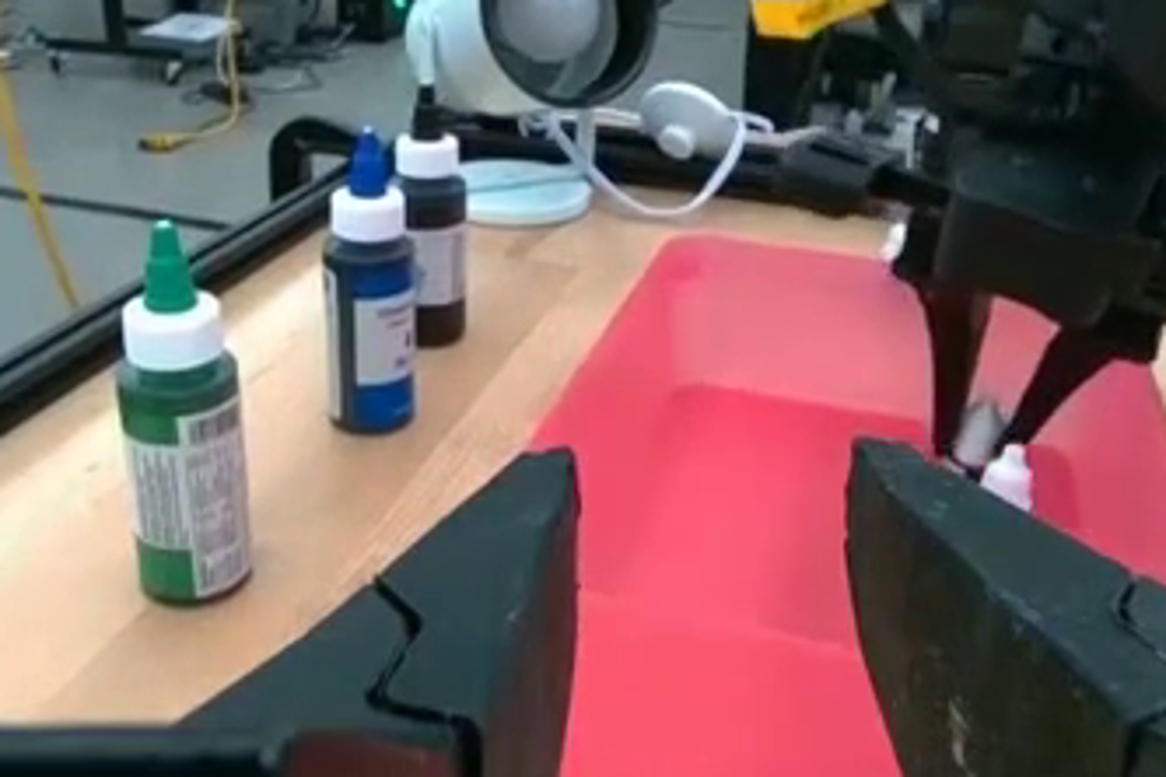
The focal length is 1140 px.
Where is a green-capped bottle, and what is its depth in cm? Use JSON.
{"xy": [180, 369], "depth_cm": 31.9}
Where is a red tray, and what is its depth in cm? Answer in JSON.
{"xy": [754, 365], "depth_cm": 47.6}
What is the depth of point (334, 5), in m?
3.964
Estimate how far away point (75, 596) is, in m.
0.350
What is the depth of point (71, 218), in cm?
271.4
